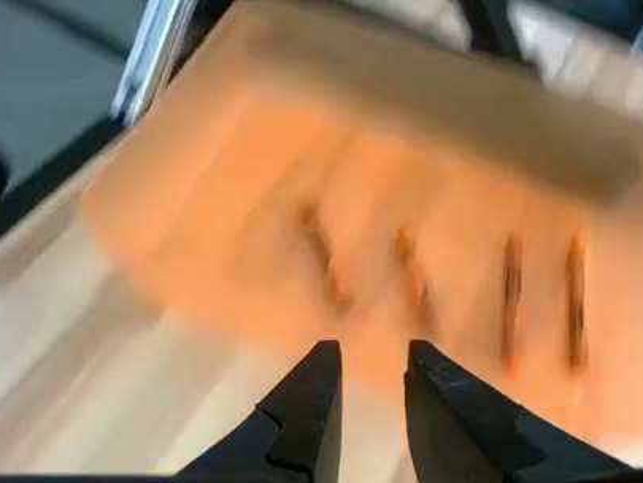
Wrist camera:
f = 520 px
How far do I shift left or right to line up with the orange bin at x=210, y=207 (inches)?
Left by 3.1 inches
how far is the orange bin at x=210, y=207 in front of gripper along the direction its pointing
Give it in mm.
Approx. 189 millimetres
